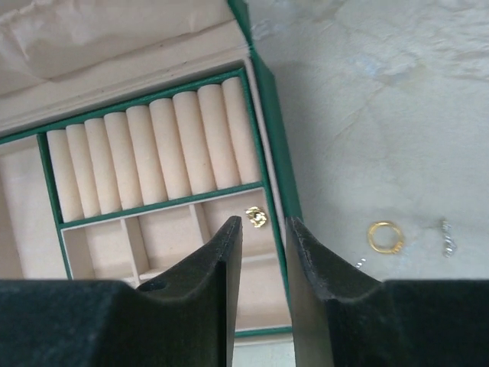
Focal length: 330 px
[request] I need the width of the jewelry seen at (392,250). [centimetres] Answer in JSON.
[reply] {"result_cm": 2.4}
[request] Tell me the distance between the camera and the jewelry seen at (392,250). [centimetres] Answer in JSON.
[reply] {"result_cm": 23.2}
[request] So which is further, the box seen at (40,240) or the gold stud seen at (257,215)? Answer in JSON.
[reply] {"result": "box"}
